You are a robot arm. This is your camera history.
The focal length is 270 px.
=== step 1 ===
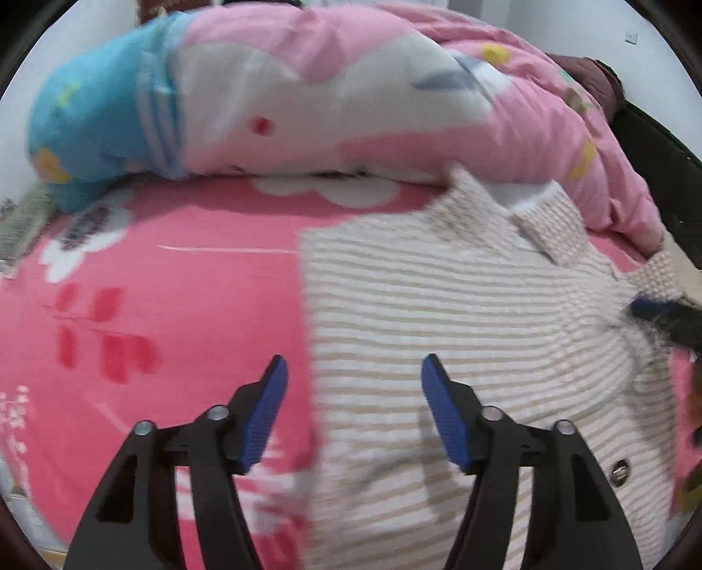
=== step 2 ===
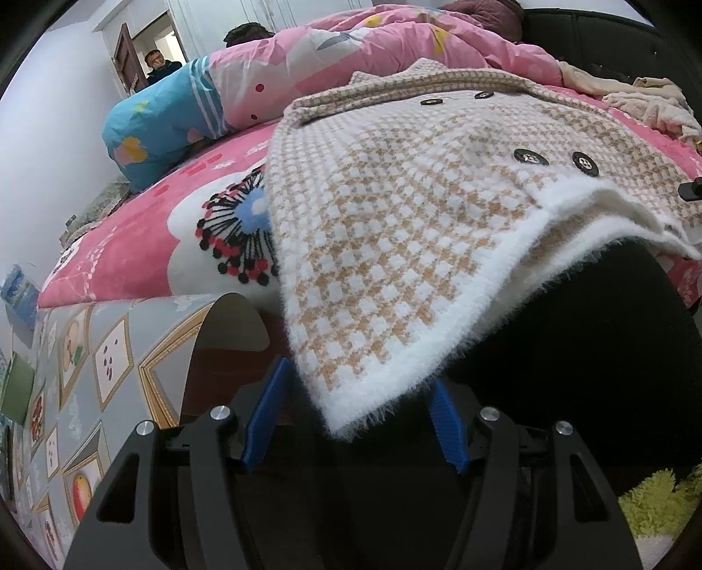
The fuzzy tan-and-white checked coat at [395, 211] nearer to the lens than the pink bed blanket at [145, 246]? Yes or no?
Yes
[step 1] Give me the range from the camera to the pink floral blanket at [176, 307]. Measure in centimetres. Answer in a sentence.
That's 21 cm.
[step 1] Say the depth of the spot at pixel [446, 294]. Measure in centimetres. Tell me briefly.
Depth: 21 cm.
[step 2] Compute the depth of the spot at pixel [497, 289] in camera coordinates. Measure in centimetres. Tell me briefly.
Roughly 9 cm from the viewpoint.
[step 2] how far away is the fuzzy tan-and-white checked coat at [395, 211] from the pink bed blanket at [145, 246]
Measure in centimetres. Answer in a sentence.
That's roughly 28 cm.
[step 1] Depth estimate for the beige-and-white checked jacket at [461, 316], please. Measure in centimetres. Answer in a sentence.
It's roughly 20 cm from the lens.
